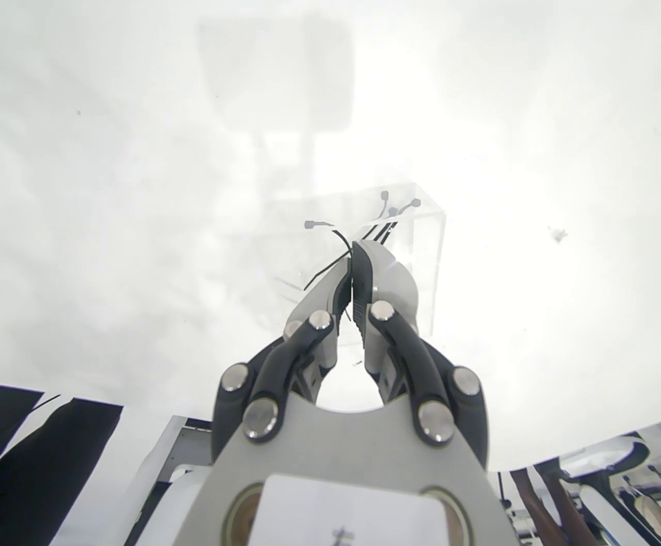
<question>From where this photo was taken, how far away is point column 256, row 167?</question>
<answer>13.0 cm.</answer>
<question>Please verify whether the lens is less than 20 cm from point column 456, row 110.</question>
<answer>Yes.</answer>
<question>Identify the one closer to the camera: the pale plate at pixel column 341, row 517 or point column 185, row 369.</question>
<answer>The pale plate at pixel column 341, row 517.</answer>
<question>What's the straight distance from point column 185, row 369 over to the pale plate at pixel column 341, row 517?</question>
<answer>26.3 cm.</answer>
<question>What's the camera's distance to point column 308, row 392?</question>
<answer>7.7 cm.</answer>
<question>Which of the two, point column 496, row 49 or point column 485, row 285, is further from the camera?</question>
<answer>Point column 485, row 285.</answer>
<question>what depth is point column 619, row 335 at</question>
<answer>23.2 cm.</answer>
